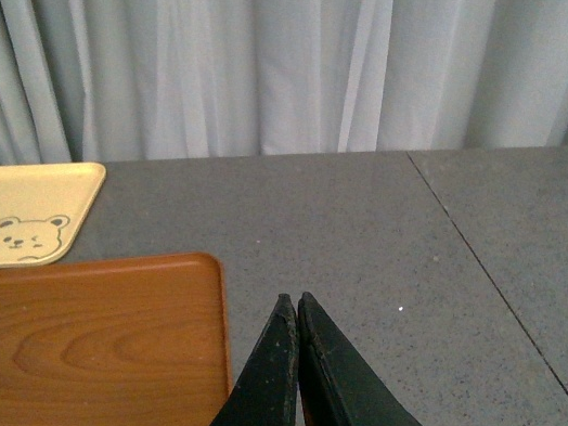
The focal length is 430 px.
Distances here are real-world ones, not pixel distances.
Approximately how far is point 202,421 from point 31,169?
1.627ft

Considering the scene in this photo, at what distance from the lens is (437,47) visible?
59.3 cm

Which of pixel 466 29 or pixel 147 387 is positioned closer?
pixel 147 387

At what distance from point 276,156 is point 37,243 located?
14.30 inches

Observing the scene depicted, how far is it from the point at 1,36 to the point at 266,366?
0.658m

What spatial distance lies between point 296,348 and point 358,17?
1.812 ft

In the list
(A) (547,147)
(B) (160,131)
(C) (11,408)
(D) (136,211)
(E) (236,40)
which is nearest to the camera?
(C) (11,408)

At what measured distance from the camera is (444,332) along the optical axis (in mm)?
400

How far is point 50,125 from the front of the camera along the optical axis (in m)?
0.626

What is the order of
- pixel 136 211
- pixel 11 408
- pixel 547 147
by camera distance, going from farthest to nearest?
pixel 547 147
pixel 136 211
pixel 11 408

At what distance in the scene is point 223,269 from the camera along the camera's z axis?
0.446 metres

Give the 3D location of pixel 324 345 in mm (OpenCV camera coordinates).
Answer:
(7, 24, 80)

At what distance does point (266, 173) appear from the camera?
0.641 meters

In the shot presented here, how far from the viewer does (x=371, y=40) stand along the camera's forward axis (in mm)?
574

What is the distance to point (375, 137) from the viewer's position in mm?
676

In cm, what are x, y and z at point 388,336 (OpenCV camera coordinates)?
(9.4, 11.2, 39.5)

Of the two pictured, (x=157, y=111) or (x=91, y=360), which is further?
(x=157, y=111)

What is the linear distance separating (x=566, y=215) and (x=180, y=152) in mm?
543

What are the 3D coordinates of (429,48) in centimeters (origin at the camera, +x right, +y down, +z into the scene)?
(19.9, -22.5, 59.5)

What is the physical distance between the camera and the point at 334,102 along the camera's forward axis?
0.634 metres

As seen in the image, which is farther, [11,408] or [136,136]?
[136,136]

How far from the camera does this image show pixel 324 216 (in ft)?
1.815

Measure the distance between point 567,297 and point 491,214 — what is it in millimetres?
148
